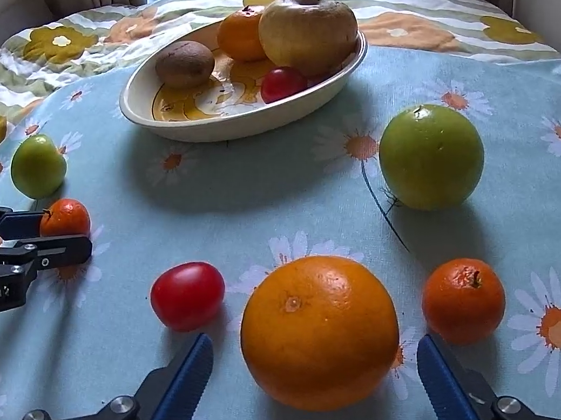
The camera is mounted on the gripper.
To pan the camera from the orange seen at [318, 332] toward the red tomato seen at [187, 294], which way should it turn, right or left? left
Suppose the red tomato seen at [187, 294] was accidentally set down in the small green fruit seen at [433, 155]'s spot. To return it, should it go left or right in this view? left
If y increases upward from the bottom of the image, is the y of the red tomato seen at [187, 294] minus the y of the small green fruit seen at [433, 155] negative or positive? negative
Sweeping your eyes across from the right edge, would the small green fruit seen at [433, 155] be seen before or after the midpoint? before
